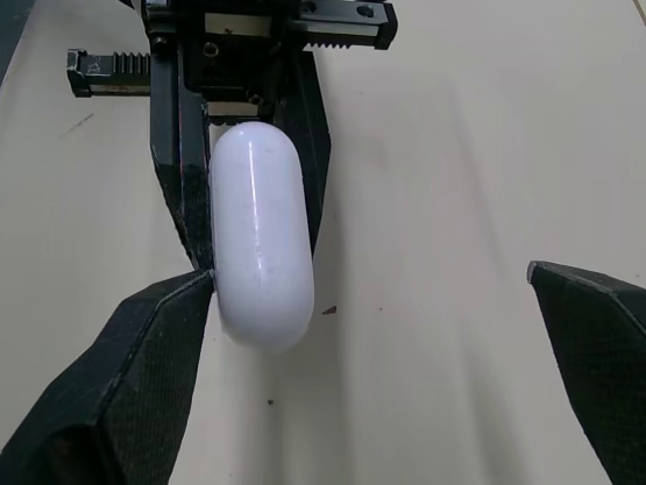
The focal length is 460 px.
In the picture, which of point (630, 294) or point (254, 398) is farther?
point (254, 398)

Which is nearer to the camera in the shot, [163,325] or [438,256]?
[163,325]

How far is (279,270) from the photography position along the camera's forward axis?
0.301 ft

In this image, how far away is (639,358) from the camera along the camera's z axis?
66 millimetres

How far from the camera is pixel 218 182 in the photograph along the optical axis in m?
0.100

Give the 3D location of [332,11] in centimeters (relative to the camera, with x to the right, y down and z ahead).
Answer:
(0.3, -7.0, 13.6)

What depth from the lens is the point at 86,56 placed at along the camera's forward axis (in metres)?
0.130

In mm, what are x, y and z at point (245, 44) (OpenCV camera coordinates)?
(-22, -57, 130)

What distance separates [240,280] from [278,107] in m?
0.068

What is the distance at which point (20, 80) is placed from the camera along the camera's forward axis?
224mm

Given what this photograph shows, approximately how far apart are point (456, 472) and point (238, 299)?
0.422 ft

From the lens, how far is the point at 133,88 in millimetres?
133

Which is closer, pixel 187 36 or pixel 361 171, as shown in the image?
pixel 187 36

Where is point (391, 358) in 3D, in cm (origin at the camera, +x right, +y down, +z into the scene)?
(2.8, 4.8, 18.7)

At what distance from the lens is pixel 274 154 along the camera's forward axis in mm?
102

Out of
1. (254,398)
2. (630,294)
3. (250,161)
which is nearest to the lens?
(630,294)

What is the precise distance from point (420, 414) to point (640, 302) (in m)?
0.123

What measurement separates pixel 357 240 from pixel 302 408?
0.077 m

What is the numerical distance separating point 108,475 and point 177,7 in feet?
0.355

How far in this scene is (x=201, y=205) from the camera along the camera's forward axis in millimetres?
106

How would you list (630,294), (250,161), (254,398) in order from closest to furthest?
(630,294) → (250,161) → (254,398)

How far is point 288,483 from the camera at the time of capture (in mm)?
166

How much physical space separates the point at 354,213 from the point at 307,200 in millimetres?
93
